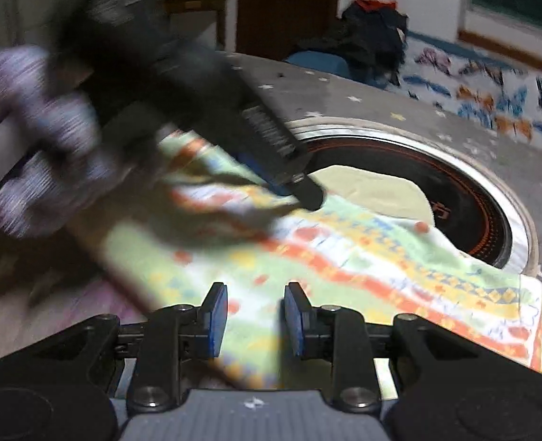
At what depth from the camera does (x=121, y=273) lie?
174mm

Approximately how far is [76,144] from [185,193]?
0.356ft

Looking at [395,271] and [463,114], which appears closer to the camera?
[395,271]

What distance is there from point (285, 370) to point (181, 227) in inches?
4.07

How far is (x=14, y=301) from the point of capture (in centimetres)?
16.2

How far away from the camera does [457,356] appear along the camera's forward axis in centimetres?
7.0

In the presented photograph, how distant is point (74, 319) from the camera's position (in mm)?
162

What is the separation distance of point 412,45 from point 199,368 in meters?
2.005

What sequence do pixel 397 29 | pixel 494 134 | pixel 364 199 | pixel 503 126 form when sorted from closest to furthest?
1. pixel 364 199
2. pixel 494 134
3. pixel 503 126
4. pixel 397 29

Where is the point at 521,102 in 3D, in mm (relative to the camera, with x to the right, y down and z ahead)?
(1277, -574, 1380)

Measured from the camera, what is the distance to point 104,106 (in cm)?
13.4

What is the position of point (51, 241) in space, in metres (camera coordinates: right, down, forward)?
(-0.148, 0.015, 0.206)

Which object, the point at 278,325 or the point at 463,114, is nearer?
the point at 278,325

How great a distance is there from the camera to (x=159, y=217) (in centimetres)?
20.3

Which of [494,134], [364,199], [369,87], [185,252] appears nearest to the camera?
[185,252]

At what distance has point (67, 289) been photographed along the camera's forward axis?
17.7 centimetres

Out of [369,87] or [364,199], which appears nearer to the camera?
[364,199]

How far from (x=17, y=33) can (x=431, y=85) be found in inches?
172.81

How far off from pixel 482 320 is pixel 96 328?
185 millimetres

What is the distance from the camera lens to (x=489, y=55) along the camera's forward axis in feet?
4.871

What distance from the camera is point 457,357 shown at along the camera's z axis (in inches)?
2.76

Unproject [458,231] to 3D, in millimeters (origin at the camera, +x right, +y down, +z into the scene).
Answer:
(154, 10, 261)

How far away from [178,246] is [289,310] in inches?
3.19
